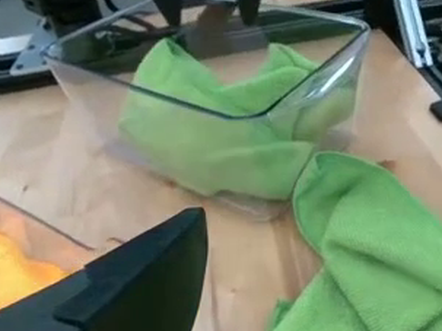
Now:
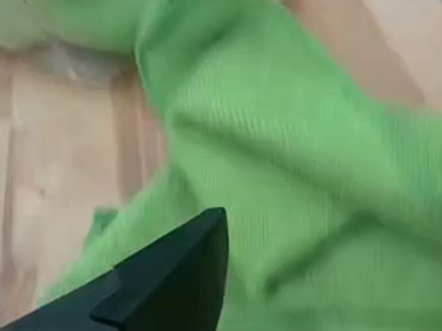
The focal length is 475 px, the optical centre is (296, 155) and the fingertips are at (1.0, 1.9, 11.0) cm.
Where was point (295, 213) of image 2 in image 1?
[412, 303]
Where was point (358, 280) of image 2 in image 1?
out of view
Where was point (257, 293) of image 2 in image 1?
out of view
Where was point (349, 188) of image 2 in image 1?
out of view
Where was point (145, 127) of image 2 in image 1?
[296, 249]
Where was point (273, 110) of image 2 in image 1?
[394, 240]
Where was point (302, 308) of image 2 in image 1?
out of view
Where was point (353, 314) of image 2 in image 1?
out of view
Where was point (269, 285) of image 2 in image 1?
out of view
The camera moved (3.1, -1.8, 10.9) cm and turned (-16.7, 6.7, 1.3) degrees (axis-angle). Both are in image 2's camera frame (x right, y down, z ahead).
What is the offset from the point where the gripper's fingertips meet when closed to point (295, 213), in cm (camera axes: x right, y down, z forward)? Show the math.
In image 1: (412, 303)
Lens distortion: small
With the camera's turn undone = (412, 303) rotated by (16.7, -6.7, -1.3) degrees = (352, 157)
Parallax in x = 352 - 295 = 57 px
Pixels from centre = 352 - 296 = 56 px
Depth = (focal length * move right - pixels from centre * move ahead) / parallax = (475 * 3.1 - 56 * 10.9) / 57 = (1472.5 - 610.4) / 57 = 862.1 / 57 = 15.1 cm
Right of the camera = (x - centre x) * depth / focal length = (295 - 296) * 15.1 / 475 = 0.0 cm
Down from the camera = (y - centre y) * depth / focal length = (213 - 155) * 15.1 / 475 = 1.8 cm
Offset = (right, down, depth) - fingertips = (0.0, 1.8, 15.1) - (1.0, 1.9, 11.0) = (-1.0, -0.1, 4.1) cm
Would closing now pinch that exact spot? no
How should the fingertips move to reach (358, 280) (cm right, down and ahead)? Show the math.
In image 1: out of view, so can't triangulate
Depth ≈ 13.8 cm
Right of the camera = (x - centre x) * depth / focal length = (358 - 296) * 13.8 / 475 = 1.8 cm
Down from the camera = (y - centre y) * depth / focal length = (280 - 155) * 13.8 / 475 = 3.6 cm
Offset = (right, down, depth) - fingertips = (1.8, 3.6, 13.8) - (1.0, 1.9, 11.0) = (0.8, 1.7, 2.8) cm
Would closing now pinch that exact spot? no
